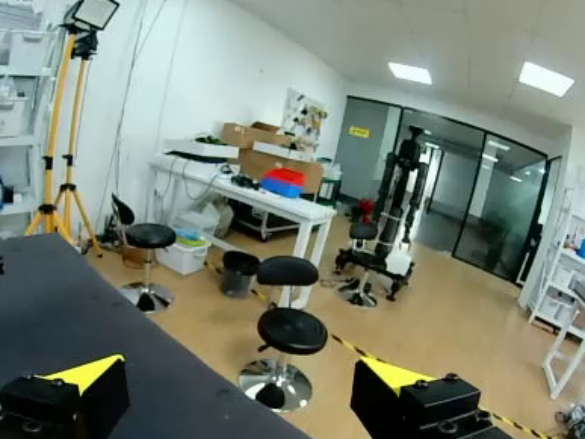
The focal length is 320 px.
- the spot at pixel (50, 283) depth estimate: 0.50m
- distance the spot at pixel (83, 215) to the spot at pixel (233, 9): 2.54m
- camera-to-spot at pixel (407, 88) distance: 4.73m
